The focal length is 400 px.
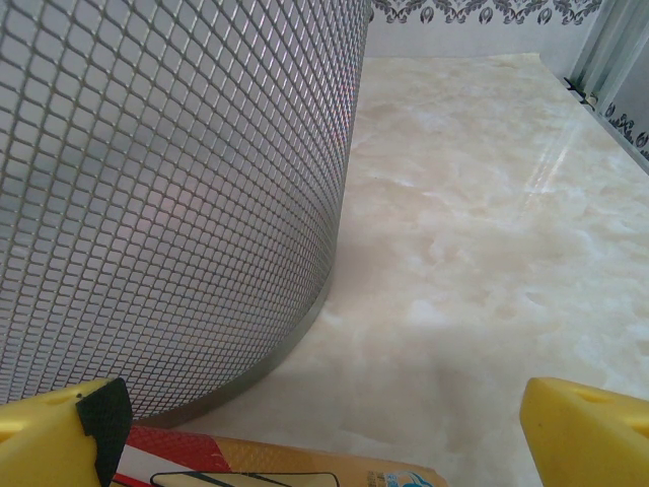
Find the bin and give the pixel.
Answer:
(193, 193)

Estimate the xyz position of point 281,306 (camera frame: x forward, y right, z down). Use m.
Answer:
(0.150, -0.016, 0.022)

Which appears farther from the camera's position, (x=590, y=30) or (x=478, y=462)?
(x=590, y=30)

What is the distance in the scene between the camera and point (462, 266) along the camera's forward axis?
8.97 inches

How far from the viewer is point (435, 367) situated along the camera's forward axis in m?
0.185

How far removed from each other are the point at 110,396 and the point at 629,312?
23.9cm

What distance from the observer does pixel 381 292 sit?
0.214 m

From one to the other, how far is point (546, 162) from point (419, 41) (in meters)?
0.202

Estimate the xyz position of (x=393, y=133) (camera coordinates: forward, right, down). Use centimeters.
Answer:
(32.1, 5.6, -9.2)

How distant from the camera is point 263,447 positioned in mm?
113

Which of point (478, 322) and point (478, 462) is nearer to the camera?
point (478, 462)

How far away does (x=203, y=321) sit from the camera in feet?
0.396

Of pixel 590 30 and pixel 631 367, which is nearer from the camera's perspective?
pixel 631 367

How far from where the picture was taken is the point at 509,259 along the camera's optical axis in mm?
232

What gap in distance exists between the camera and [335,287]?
21.6 centimetres

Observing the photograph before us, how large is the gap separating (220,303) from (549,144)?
0.992 feet

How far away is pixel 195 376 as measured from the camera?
0.137 metres

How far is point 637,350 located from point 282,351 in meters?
0.172
